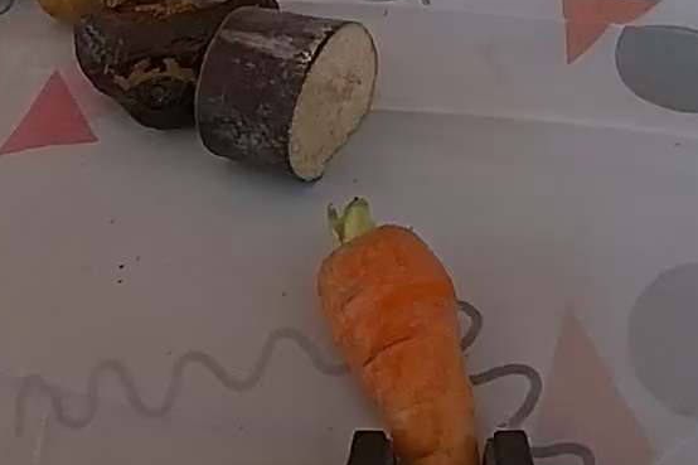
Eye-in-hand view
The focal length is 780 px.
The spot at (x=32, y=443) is 0.0 cm above the table.
